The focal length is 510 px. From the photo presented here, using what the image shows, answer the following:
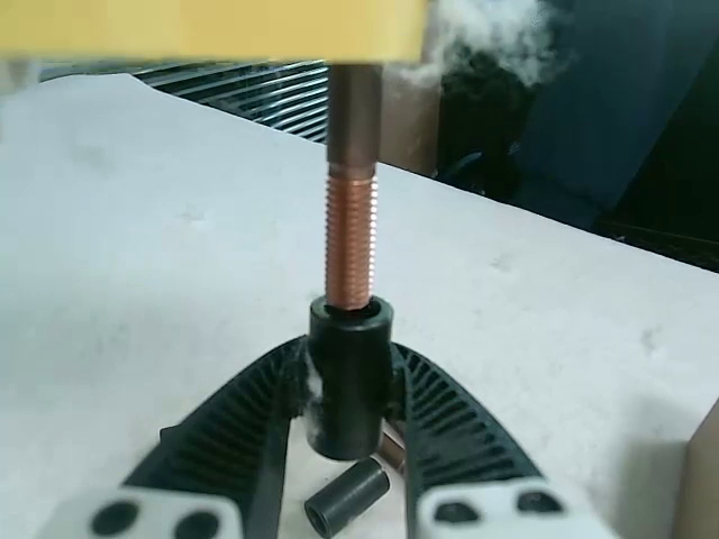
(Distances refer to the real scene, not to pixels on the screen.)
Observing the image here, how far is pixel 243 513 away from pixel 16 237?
0.383m

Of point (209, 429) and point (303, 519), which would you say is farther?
point (303, 519)

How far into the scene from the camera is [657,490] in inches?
9.53

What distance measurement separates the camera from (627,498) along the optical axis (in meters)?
0.238

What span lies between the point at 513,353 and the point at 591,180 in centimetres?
23.0

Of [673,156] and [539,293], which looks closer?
[539,293]

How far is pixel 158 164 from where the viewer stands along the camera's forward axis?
49.1 cm

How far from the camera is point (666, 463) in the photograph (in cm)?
25.6

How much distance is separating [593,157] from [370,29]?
430 mm

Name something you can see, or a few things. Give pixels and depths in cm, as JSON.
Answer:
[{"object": "sleeve", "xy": [349, 393], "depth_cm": 11.4}, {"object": "bolt", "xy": [351, 236], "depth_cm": 10.6}]

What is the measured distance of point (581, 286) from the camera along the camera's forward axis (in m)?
0.378

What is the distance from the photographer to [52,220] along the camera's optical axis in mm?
393

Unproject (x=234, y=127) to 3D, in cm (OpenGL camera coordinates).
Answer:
(-15.8, 16.5, -58.9)

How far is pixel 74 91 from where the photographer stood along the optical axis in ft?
2.119

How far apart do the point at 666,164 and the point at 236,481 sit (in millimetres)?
586

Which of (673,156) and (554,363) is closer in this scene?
(554,363)

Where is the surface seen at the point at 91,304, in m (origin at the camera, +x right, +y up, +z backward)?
(-0.173, -0.022, -0.316)

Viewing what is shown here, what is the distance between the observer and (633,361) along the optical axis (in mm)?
316
